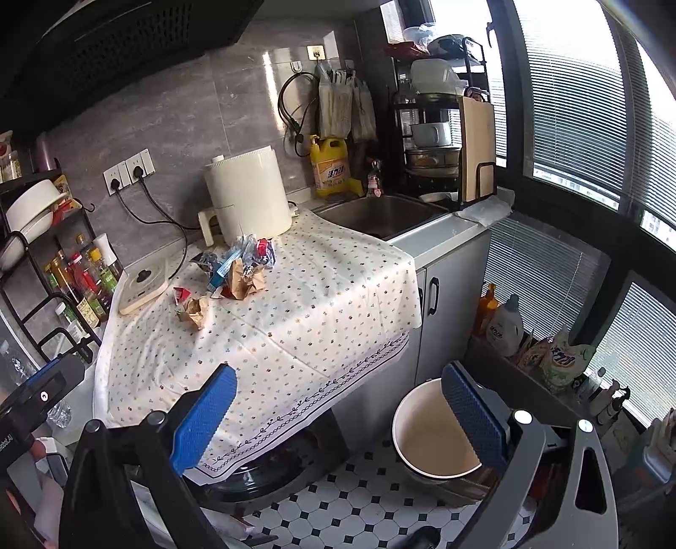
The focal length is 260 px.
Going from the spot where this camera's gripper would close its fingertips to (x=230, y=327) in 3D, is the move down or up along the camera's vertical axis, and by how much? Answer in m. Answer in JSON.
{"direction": "down", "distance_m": 0.032}

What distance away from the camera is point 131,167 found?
554 mm

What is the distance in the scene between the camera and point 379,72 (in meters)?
0.72

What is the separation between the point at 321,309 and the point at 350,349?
0.428ft

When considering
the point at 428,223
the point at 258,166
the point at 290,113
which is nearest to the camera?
the point at 258,166

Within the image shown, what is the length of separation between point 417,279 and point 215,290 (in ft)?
1.51

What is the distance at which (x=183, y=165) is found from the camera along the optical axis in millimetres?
661

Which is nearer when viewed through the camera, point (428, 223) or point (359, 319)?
point (359, 319)

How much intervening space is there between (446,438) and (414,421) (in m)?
0.12

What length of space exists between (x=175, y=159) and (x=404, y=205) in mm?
779

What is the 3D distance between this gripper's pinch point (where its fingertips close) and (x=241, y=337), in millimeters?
329

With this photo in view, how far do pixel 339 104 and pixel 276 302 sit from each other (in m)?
0.74

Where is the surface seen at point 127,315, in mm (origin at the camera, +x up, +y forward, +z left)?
(-68, 525, 562)

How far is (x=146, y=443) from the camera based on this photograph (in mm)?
52

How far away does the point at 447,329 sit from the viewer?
81.9 centimetres

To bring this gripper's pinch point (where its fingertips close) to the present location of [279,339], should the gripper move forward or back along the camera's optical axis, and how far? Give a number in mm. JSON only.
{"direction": "forward", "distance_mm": 291}

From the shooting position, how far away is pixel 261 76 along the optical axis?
63.5 centimetres

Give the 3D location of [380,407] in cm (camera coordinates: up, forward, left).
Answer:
(-41.3, 84.0, -15.1)

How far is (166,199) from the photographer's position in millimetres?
680

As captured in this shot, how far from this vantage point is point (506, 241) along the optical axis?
0.80m

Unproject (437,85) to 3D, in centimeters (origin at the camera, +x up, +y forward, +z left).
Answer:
(58.7, 53.0, -28.7)

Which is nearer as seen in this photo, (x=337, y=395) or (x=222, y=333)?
(x=222, y=333)

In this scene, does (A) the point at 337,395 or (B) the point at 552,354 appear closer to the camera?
(A) the point at 337,395

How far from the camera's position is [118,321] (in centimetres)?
50.8

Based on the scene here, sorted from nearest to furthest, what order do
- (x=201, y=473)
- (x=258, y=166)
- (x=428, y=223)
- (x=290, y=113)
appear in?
(x=201, y=473)
(x=258, y=166)
(x=428, y=223)
(x=290, y=113)

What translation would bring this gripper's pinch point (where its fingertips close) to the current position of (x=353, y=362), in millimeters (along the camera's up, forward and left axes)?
(-127, 441, -35)

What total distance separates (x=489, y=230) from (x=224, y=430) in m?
0.88
